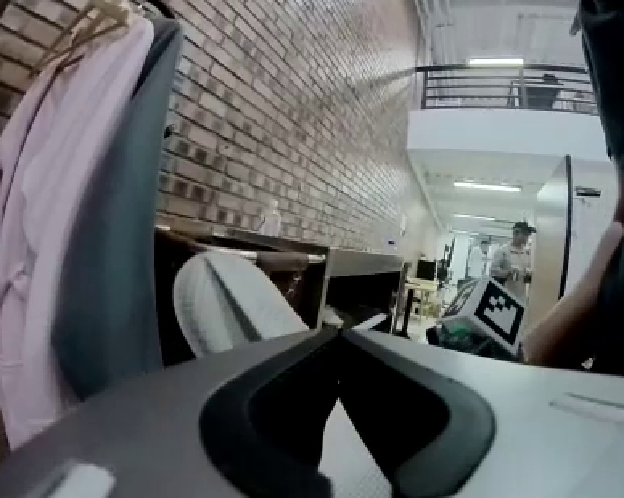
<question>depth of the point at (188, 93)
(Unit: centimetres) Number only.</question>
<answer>63.8</answer>
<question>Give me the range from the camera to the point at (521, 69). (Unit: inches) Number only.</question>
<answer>79.6</answer>
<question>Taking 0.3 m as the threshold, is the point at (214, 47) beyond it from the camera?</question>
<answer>Yes.</answer>
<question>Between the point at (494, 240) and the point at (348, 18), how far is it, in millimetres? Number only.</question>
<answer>5195</answer>
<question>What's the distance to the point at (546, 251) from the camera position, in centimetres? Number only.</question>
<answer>132.2</answer>
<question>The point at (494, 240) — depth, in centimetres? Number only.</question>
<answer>448.7</answer>
